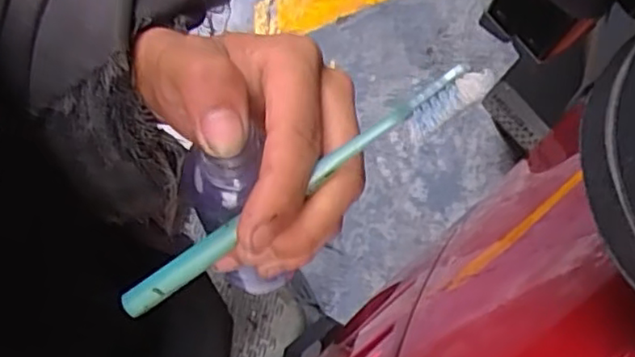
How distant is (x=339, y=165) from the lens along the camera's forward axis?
0.783 ft

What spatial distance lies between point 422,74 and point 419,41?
0.200 metres

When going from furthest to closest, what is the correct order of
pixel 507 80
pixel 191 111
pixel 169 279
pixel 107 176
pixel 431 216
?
pixel 431 216
pixel 507 80
pixel 107 176
pixel 169 279
pixel 191 111

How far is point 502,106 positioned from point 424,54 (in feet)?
1.787

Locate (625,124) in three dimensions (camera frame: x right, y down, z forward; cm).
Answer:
(13.1, -2.3, 27.6)

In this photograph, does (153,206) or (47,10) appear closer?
(47,10)

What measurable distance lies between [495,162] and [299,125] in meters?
1.667

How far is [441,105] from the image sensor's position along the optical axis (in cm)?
21.3

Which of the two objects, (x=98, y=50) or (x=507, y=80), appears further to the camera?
(x=507, y=80)

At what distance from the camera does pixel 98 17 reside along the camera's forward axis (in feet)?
1.128

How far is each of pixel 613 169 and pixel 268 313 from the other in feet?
2.917

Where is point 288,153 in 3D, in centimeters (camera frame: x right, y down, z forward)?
(-1.1, -0.9, 23.3)

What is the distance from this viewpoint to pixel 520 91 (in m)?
1.288

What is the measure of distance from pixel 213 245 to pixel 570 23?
229 mm

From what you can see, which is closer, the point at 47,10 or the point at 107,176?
the point at 47,10

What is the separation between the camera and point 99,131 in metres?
0.367

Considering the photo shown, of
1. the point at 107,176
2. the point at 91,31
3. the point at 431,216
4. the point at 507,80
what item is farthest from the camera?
the point at 431,216

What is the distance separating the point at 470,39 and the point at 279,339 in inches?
43.60

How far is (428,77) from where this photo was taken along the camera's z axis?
179.5cm

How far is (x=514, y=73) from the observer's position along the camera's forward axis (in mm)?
1272

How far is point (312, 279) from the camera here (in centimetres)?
175.8

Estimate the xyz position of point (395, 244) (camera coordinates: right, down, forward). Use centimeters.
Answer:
(21.6, 18.2, 179.1)

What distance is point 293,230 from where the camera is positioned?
0.246m
